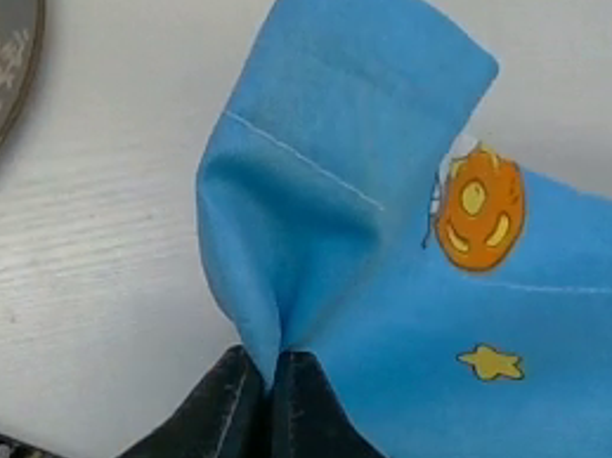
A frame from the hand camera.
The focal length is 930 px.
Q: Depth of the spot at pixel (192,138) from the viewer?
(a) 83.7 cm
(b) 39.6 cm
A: b
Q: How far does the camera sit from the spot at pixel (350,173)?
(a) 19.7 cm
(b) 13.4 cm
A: b
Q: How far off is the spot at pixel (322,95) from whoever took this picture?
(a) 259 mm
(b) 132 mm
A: b
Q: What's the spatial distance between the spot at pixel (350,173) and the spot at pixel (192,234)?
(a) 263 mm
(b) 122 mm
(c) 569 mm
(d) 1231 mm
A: a
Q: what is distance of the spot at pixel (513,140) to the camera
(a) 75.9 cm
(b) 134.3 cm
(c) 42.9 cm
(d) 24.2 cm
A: c
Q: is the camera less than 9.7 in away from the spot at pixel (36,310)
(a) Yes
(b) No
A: b
